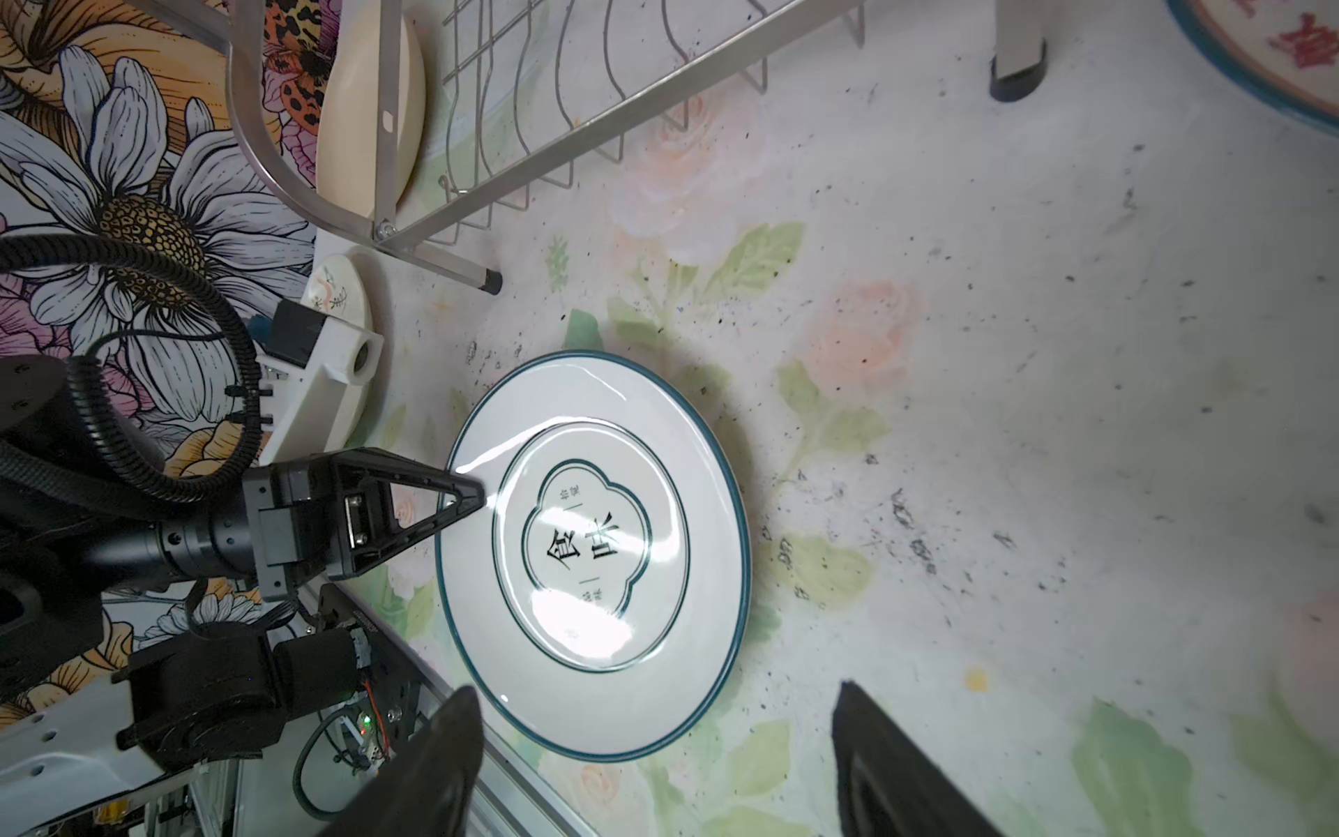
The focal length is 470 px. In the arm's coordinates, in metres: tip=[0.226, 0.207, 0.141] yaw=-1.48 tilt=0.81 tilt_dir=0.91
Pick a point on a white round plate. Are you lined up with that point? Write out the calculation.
White round plate: at (593, 577)
Spot straight below the gripper: (839, 582)
Gap right in the picture ~ -0.133 m
Gap up in the picture ~ -0.012 m
Picture right, in the arm's axes = (cos(yaw), sin(yaw)) = (cos(-1.48), sin(-1.48)) = (0.091, -0.996)
Picture up, in the arm's axes = (-sin(yaw), cos(yaw)) = (0.996, 0.091)
Move = gap right * picture right + gap up * picture up = -0.133 * (0.091, -0.996) + (-0.012) * (0.996, 0.091) = (-0.024, 0.131) m
Goal = tip + move = (0.226, 0.207) + (-0.024, 0.131) = (0.202, 0.338) m
Length of the move = sqrt((-0.024)**2 + 0.131**2) = 0.133 m
Lined up (within 0.02 m)? 0.133 >= 0.02, so no
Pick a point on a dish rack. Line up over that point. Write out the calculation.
Dish rack: at (495, 56)
Spot straight below the gripper: (839, 582)
Gap right in the picture ~ -0.244 m
Gap up in the picture ~ 0.340 m
Picture right, in the arm's axes = (cos(yaw), sin(yaw)) = (cos(-1.48), sin(-1.48)) = (0.091, -0.996)
Picture up, in the arm's axes = (-sin(yaw), cos(yaw)) = (0.996, 0.091)
Move = gap right * picture right + gap up * picture up = -0.244 * (0.091, -0.996) + 0.340 * (0.996, 0.091) = (0.316, 0.274) m
Goal = tip + move = (0.226, 0.207) + (0.316, 0.274) = (0.542, 0.481) m
Length of the move = sqrt(0.316**2 + 0.274**2) = 0.418 m
Already lined up (within 0.02 m)? 0.418 >= 0.02, so no
